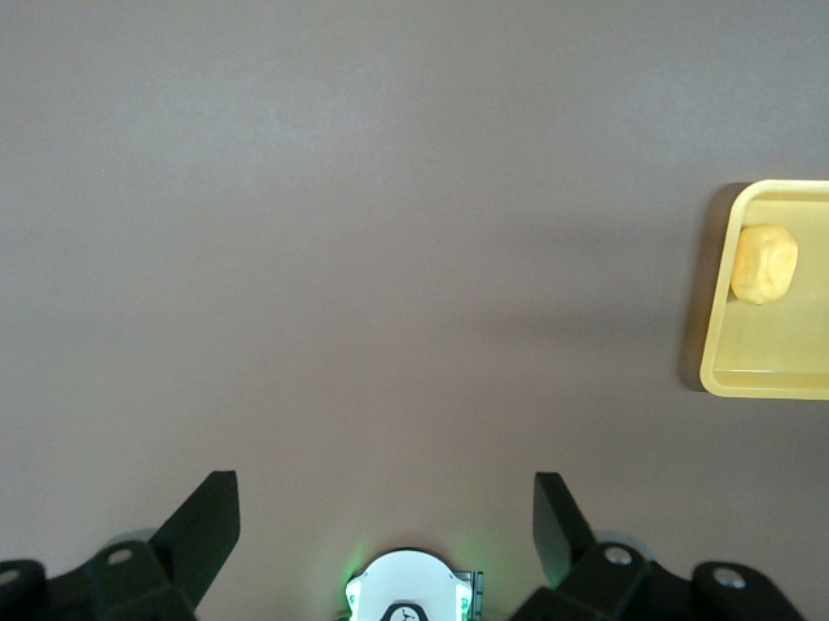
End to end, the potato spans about 8.8 cm.
